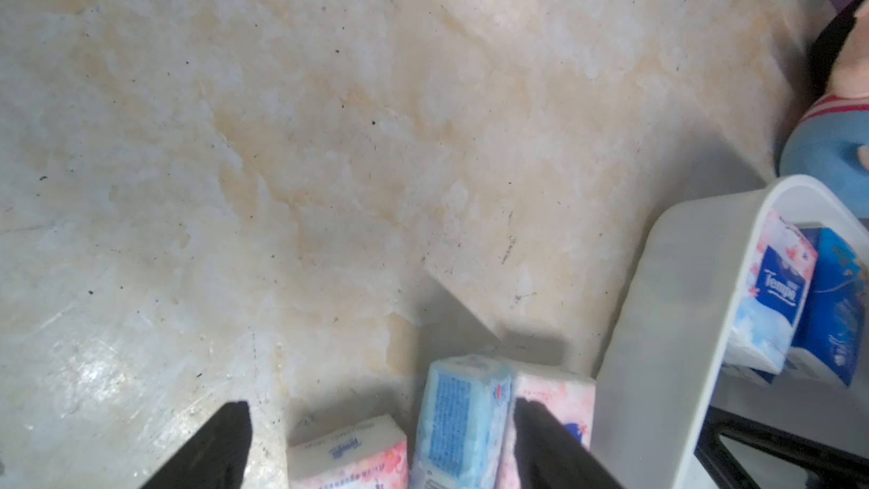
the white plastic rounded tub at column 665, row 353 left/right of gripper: right
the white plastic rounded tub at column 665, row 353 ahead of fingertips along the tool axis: 73 mm
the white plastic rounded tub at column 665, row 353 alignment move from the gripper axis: 143 mm to the right; 54 mm down
